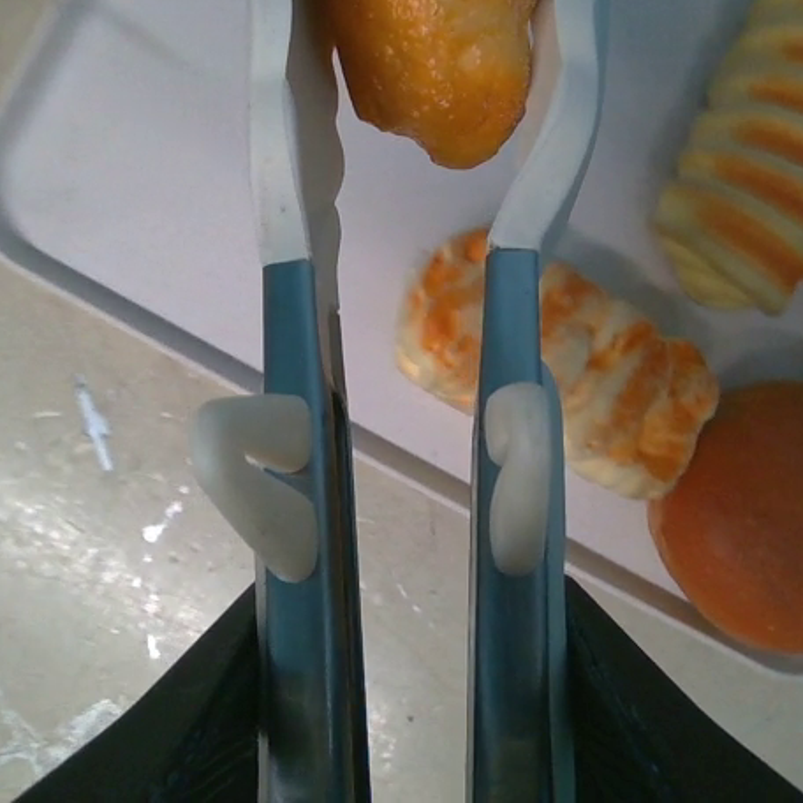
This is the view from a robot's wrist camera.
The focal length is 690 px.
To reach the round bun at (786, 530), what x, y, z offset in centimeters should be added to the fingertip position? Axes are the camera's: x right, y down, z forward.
(12.3, 1.7, 12.5)
